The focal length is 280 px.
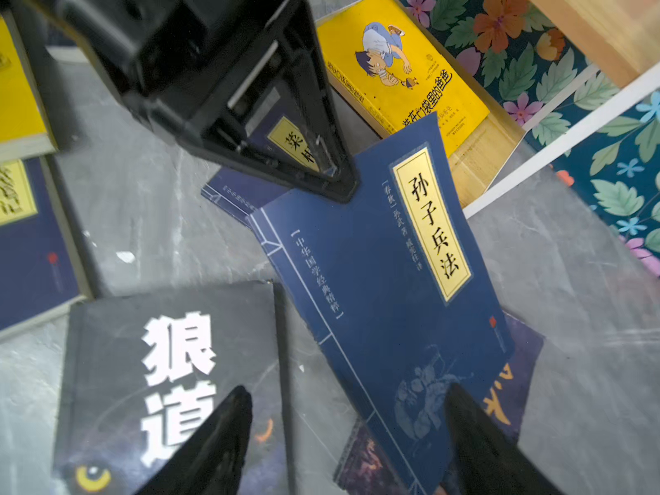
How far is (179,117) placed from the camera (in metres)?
0.089

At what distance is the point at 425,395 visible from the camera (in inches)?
6.64

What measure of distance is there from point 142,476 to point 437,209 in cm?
25.9

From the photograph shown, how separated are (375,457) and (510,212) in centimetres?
33.9

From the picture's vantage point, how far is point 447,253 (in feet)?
0.604

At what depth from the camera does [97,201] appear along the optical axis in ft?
0.842

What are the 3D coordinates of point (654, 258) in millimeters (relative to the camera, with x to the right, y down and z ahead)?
(553, 18, 442)

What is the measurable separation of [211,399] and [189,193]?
0.176m

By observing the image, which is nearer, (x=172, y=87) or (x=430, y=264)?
(x=172, y=87)

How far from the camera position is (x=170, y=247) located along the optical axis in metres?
0.261

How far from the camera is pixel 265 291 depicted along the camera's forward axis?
0.243 meters

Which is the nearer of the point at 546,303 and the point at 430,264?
the point at 430,264

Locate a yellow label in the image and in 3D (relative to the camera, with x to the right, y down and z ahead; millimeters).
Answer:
(432, 225), at (68, -14, 178)

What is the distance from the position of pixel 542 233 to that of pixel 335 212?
39.0cm

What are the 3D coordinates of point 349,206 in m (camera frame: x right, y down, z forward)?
(0.012, -0.021, 0.150)

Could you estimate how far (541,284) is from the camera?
0.358 metres

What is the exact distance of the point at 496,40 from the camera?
0.416m

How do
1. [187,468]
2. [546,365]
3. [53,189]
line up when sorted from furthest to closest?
[546,365]
[53,189]
[187,468]
